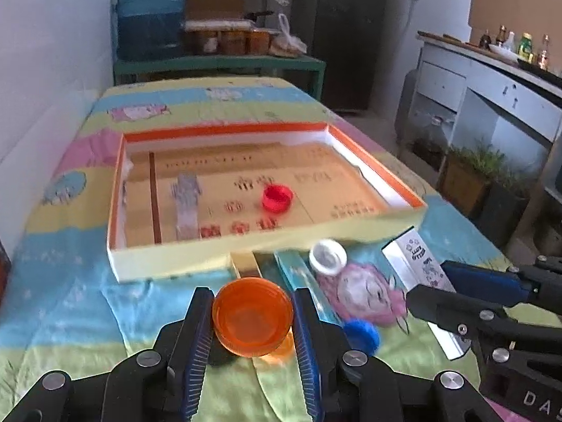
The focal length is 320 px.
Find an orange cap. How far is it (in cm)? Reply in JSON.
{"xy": [252, 317], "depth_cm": 11.7}
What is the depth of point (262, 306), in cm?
12.0
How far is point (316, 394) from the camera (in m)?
0.067
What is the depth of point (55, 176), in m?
0.359
